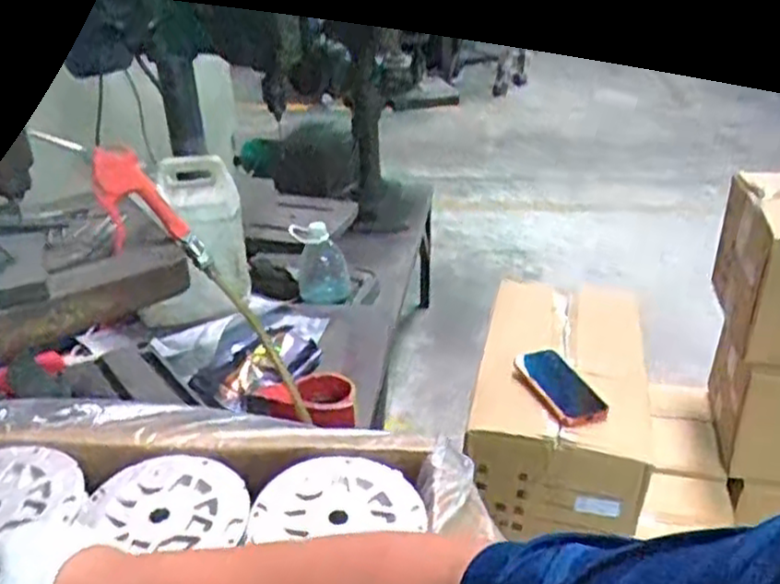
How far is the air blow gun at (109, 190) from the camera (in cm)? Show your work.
Endpoints: (28, 132), (212, 264)
Actual size ≈ 24.4 cm
Size in pixels = √((212 − 28)² + (264 − 132)²) = 226 px
Focal length ≈ 730 px
Distance = focal length × actual size ÷ size in pixels = 730 × 24.4 ÷ 226 = 78.8 cm
